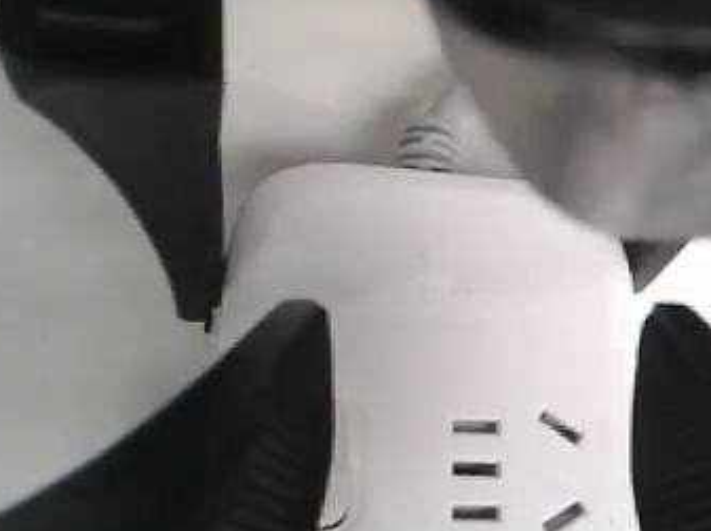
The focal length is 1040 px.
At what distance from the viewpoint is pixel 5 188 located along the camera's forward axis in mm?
198

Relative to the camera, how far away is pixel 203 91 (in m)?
0.122

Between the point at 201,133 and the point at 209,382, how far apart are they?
4.2 centimetres

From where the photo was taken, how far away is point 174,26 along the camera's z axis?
12.5cm

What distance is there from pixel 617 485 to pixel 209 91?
0.307ft

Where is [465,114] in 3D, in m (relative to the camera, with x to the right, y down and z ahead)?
(0.023, -0.031, 0.215)

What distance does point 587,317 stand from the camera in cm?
17.8

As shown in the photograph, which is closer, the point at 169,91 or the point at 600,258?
the point at 169,91

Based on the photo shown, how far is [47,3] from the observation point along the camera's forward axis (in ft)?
0.409

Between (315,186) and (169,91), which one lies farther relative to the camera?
(315,186)

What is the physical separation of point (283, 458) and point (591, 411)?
0.087 metres

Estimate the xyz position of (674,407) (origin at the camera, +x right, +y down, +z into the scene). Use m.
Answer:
(0.031, 0.014, 0.101)

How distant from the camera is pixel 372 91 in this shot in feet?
0.716

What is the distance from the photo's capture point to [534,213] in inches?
7.21

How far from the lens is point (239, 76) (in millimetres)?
214

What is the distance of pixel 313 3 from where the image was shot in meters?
0.223

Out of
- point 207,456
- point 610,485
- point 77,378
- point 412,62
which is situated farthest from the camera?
point 412,62

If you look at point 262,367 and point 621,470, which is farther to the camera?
point 621,470

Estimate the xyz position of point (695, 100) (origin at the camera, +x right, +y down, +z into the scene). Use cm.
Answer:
(1.6, -0.8, 4.8)

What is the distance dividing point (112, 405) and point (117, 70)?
8.5cm

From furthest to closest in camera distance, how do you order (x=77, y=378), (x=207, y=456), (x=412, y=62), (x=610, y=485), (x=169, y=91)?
(x=412, y=62) > (x=77, y=378) > (x=610, y=485) > (x=169, y=91) > (x=207, y=456)

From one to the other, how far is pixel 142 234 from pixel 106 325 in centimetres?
1.8
